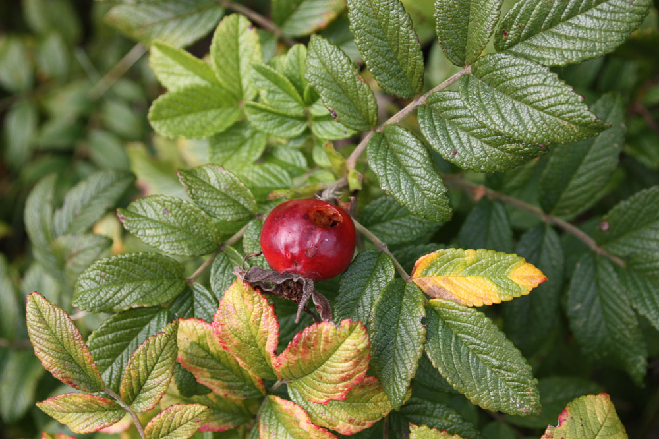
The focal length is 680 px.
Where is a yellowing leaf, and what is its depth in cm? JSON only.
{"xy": [475, 276], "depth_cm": 17.8}
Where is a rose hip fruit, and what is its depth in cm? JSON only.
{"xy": [308, 238], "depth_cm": 17.3}
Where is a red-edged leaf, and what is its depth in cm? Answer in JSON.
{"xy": [348, 408], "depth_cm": 18.1}
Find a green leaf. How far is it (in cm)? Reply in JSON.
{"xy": [526, 101], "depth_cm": 16.9}
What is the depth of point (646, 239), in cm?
21.6
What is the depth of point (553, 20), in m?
0.17
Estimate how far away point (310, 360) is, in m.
0.17
